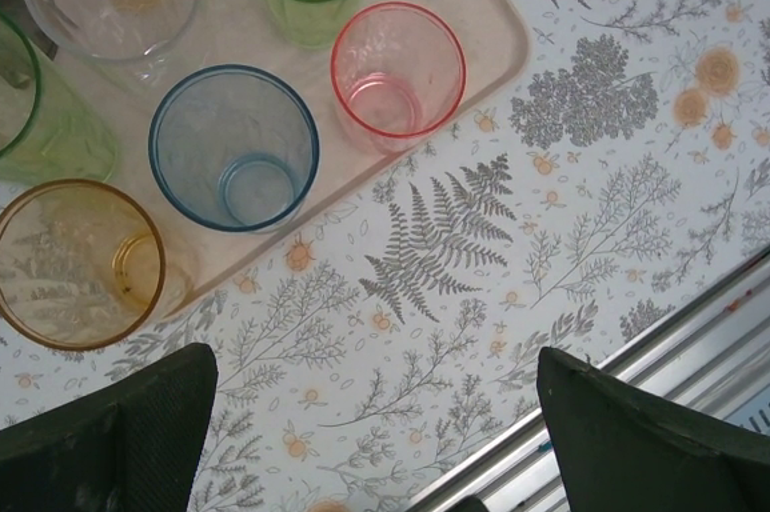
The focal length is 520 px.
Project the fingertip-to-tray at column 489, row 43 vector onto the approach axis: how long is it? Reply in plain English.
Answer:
Depth-wise, along the approach, the tray at column 489, row 43 lies in front of the fingers by 33.9 centimeters.
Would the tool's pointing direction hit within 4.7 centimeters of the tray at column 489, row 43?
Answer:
Nope
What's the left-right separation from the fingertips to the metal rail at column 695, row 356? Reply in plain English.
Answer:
The off-center distance of the metal rail at column 695, row 356 from the gripper centerline is 27.6 centimeters to the right.
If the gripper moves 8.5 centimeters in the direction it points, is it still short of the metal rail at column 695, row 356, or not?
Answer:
Yep
